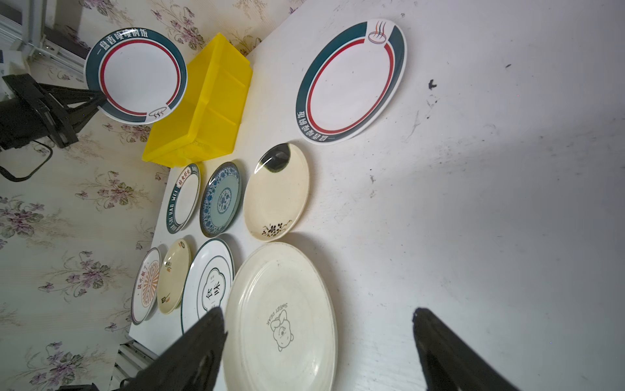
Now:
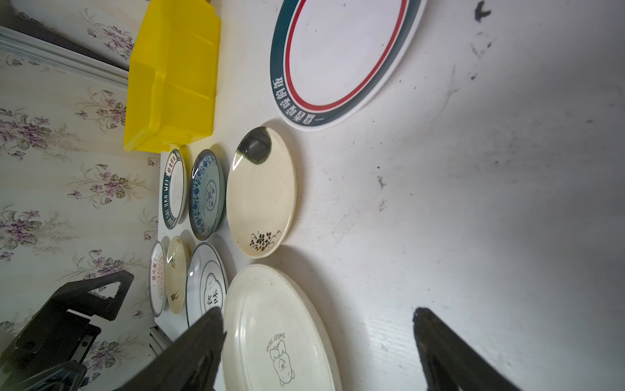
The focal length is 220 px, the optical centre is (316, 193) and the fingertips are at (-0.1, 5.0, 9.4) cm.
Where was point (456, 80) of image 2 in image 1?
[418, 119]
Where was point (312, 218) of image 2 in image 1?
[318, 208]
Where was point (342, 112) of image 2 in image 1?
[348, 133]
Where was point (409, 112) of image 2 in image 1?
[391, 135]
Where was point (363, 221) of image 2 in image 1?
[358, 206]
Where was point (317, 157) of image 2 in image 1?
[326, 165]
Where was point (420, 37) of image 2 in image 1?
[398, 94]
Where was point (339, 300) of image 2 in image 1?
[337, 266]
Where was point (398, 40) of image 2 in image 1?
[386, 94]
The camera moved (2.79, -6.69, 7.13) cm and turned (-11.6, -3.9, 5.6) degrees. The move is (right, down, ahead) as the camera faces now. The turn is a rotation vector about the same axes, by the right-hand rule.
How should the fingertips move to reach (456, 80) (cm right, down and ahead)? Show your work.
In image 1: (418, 119)
Lens distortion: small
Corrected for the turn = (418, 119) rotated by (11.6, 3.9, -5.6) degrees = (437, 49)
Parallax in y = 49 - 80 = -31 px
Pixels from centre = 49 - 193 = -144 px
Depth = (focal length * move down - pixels from centre * move ahead) / parallax = (220 * (-6.69) - (-144) * 7.13) / (-31) = (-1471.8 - (-1026.72)) / (-31) = -445.08 / (-31) = 14.4 cm
Right of the camera ~ 9.2 cm
Down from the camera ~ -6.9 cm
From the fingertips = (right, down, depth) - fingertips = (9.2, -6.9, 14.4) - (-0.1, 5.0, 9.4) = (9.3, -11.9, 5.0) cm
Would the fingertips close on that exact spot? no
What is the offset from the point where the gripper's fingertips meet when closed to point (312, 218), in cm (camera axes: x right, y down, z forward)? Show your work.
In image 1: (318, 208)
Lens distortion: small
Corrected for the turn = (318, 208) rotated by (11.6, 3.9, -5.6) degrees = (332, 162)
Parallax in y = 162 - 218 = -56 px
Pixels from centre = 162 - 193 = -31 px
Depth = (focal length * move down - pixels from centre * move ahead) / parallax = (220 * (-6.69) - (-31) * 7.13) / (-56) = (-1471.8 - (-221.03)) / (-56) = -1250.77 / (-56) = 22.3 cm
Right of the camera ~ -0.5 cm
Down from the camera ~ 2.4 cm
From the fingertips = (right, down, depth) - fingertips = (-0.5, 2.4, 22.3) - (-0.1, 5.0, 9.4) = (-0.4, -2.6, 12.9) cm
Would the fingertips close on that exact spot? no
